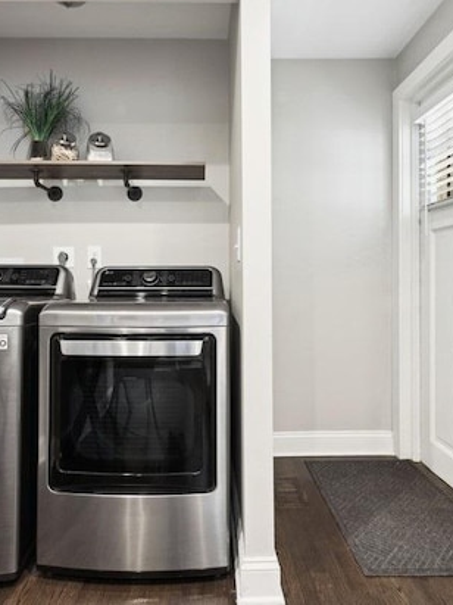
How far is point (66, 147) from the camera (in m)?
2.24
